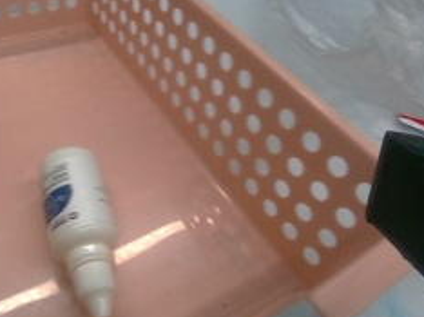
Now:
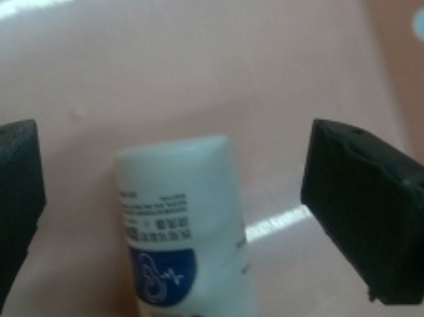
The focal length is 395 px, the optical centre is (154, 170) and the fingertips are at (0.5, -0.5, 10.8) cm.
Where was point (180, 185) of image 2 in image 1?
[64, 160]
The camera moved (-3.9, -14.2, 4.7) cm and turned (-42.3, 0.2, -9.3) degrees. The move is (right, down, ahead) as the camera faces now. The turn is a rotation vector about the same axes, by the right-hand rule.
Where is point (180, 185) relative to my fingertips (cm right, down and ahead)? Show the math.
Match in image 1: (64, 160)
Lens distortion: small
With the camera's turn undone = (64, 160) rotated by (42.3, -0.2, 9.3) degrees = (61, -232)
Disparity in y = -232 - 185 = -417 px
Pixels from centre = -232 - 170 = -402 px
Depth = (focal length * move down - pixels from centre * move ahead) / disparity = (395 * (-14.2) - (-402) * 4.7) / (-417) = (-5609 - (-1889.4)) / (-417) = -3719.6 / (-417) = 8.9 cm
Right of the camera = (x - centre x) * depth / focal length = (180 - 154) * 8.9 / 395 = 0.6 cm
Down from the camera = (y - centre y) * depth / focal length = (185 - 170) * 8.9 / 395 = 0.3 cm
Offset = (right, down, depth) - fingertips = (0.6, 0.3, 8.9) - (0.5, -0.5, 10.8) = (0.1, 0.8, -1.9) cm
Between the fingers? yes
